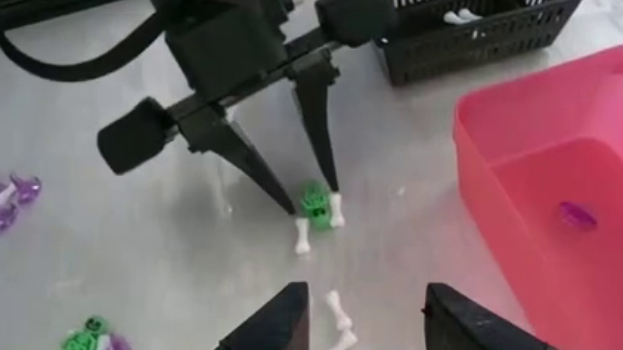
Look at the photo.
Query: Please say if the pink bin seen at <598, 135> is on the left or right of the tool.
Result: right
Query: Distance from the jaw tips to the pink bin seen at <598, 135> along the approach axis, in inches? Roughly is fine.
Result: 9
